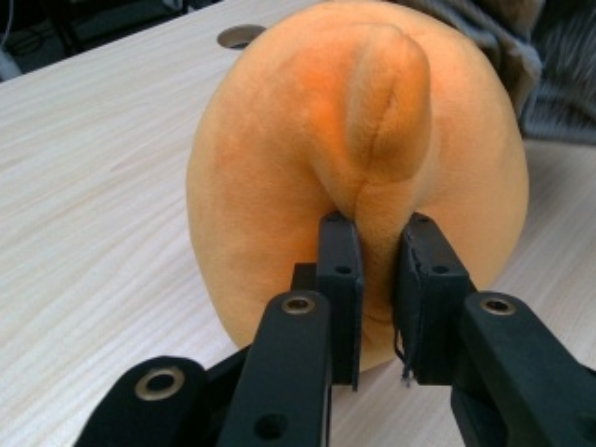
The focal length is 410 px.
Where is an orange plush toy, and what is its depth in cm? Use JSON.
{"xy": [360, 125], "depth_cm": 8.5}
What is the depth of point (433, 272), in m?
0.08
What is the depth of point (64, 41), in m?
1.18
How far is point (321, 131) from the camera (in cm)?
8.9
